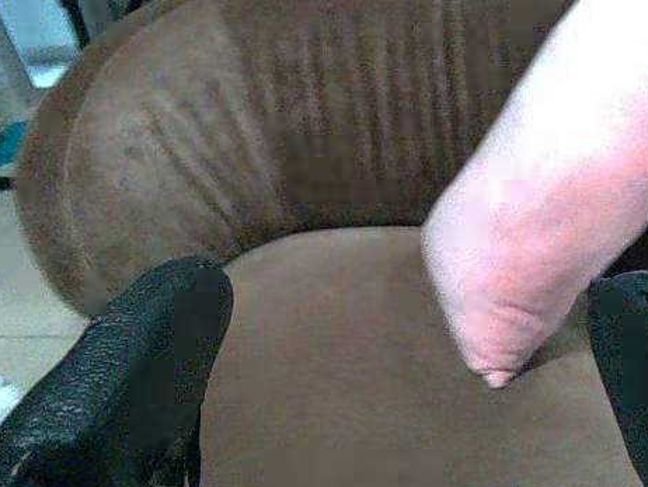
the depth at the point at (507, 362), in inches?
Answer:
around 22.1 inches
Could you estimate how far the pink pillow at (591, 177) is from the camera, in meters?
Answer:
around 0.469 meters
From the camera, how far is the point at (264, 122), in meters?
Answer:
around 0.793 meters
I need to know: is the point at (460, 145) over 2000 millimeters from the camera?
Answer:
no
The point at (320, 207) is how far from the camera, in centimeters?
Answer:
around 84.9 centimeters
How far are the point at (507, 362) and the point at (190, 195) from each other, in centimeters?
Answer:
around 45.1 centimeters
